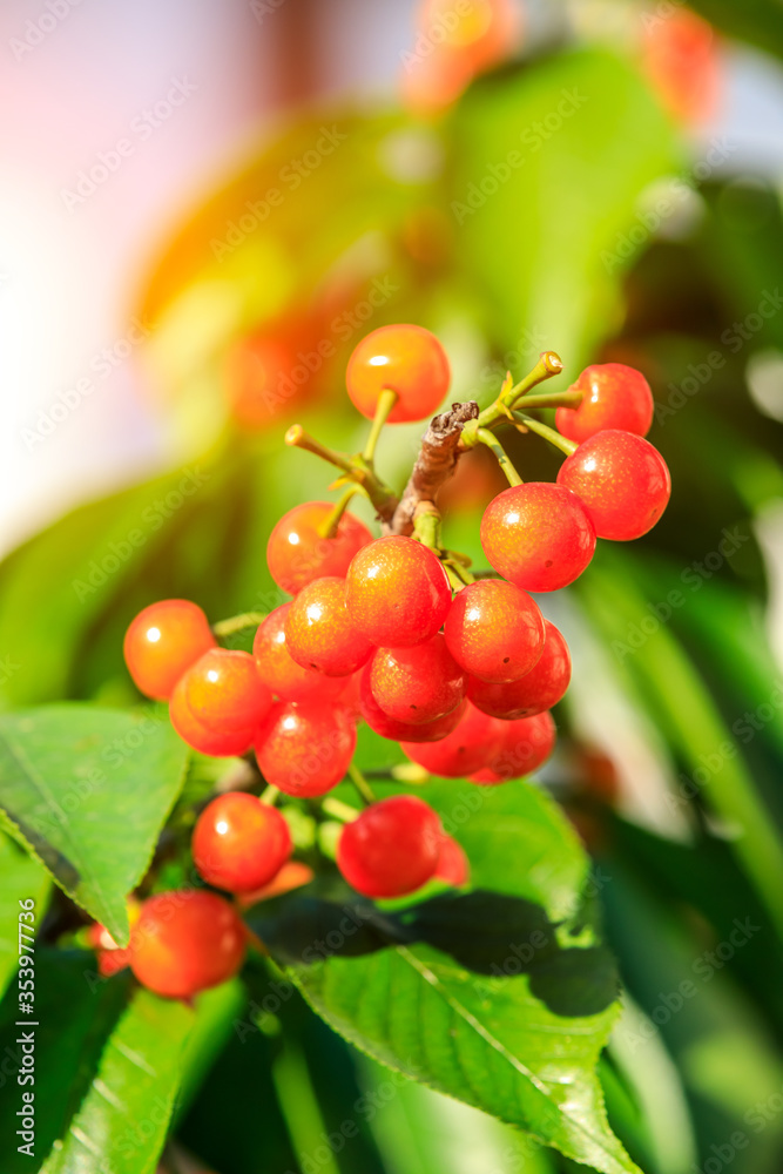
Q: Would a 40 mm slot accommodate the cherry @ x=619, y=483 widthwise? Write 1 for yes and 0 for no.
A: 1
Q: What's the minimum gripper opening that fits around the branch?
A: That'd be about 6 mm.
Q: Quick question, how long is the cluster of cherries?
A: Approximately 136 mm.
